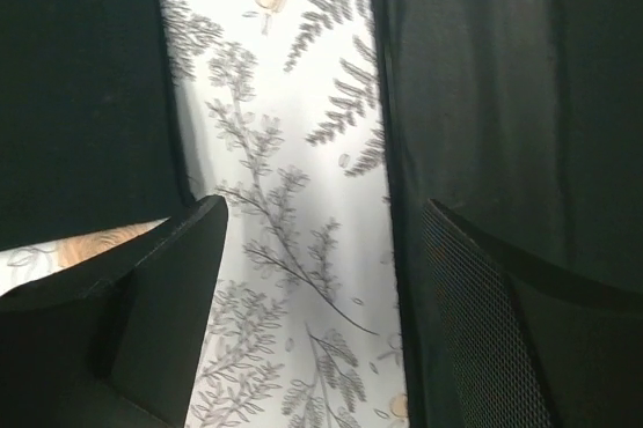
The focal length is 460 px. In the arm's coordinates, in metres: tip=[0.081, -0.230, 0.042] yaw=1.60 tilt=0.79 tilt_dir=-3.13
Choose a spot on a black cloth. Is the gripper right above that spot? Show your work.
Black cloth: at (72, 145)
Spot straight below the gripper: (320, 194)
Gap right in the image ≈ -0.094 m
Gap up in the image ≈ 0.019 m
Image right, in the arm's axes = (cos(yaw), sin(yaw)) = (cos(1.60), sin(1.60)) = (-0.029, 1.000)
Image up, in the arm's axes = (-sin(yaw), cos(yaw)) = (-1.000, -0.029)
Move = gap right × image right + gap up × image up = -0.094 × (-0.029, 1.000) + 0.019 × (-1.000, -0.029) = (-0.016, -0.095) m
Target = tip + move = (0.081, -0.230) + (-0.016, -0.095) = (0.065, -0.325) m
Length of the move = √((-0.016)² + (-0.095)²) = 0.096 m
Lined up (within 0.02 m)? 0.096 ≥ 0.02, so no
